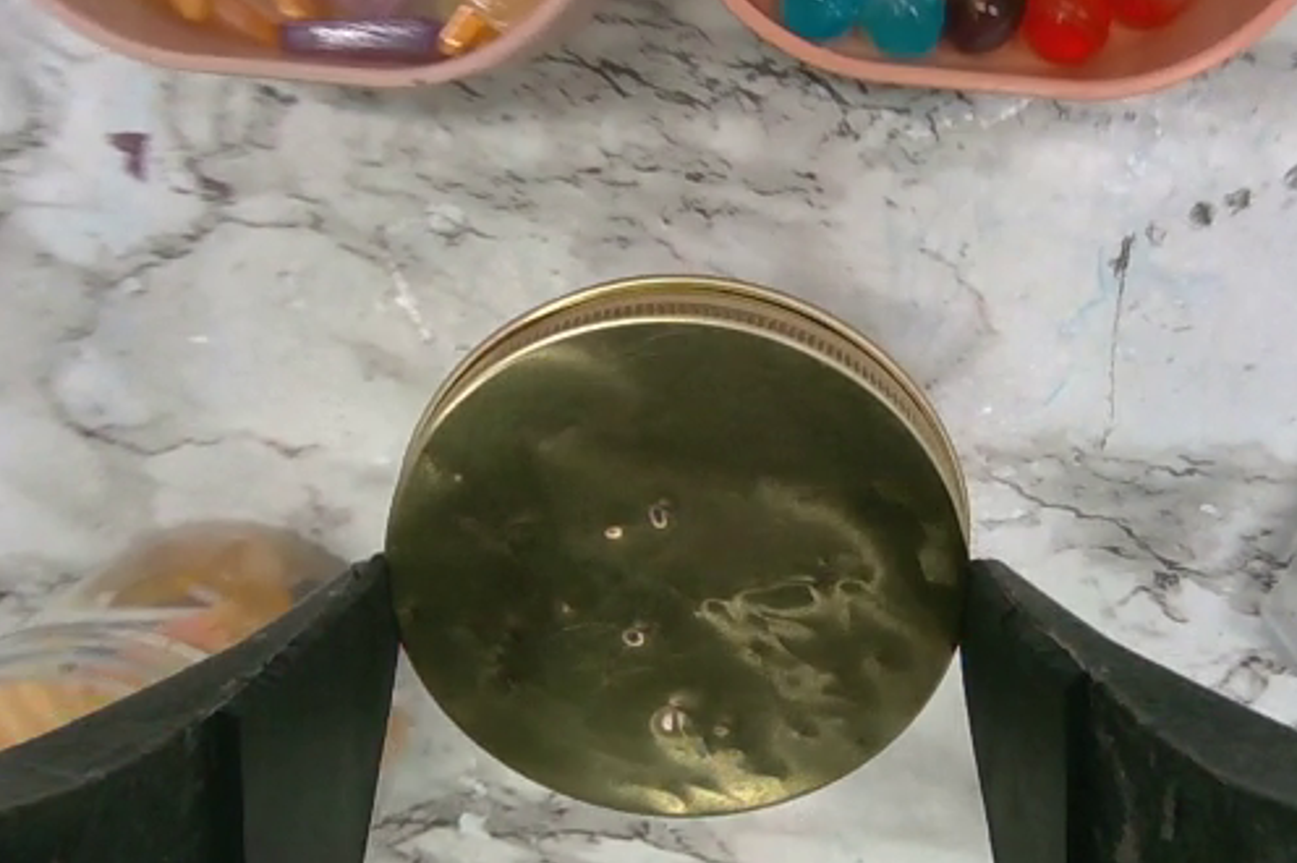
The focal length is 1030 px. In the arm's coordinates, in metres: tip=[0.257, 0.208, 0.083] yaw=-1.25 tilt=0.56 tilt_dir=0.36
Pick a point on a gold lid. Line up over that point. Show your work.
Gold lid: pixel (678, 537)
Spot straight below the gripper: (694, 586)
Offset right in the image ≈ -0.001 m
Offset up in the image ≈ 0.011 m
Image right, in the arm's axes = (cos(yaw), sin(yaw)) = (cos(-1.25), sin(-1.25)) = (0.315, -0.949)
Image up, in the arm's axes = (-sin(yaw), cos(yaw)) = (0.949, 0.315)
Move = offset right × image right + offset up × image up = -0.001 × (0.315, -0.949) + 0.011 × (0.949, 0.315) = (0.010, 0.004) m
Target = tip + move = (0.257, 0.208) + (0.010, 0.004) = (0.267, 0.212) m
Distance to move = √(0.010² + 0.004²) = 0.011 m
Lined up to begin with (within 0.02 m)? 0.011 < 0.02, so yes
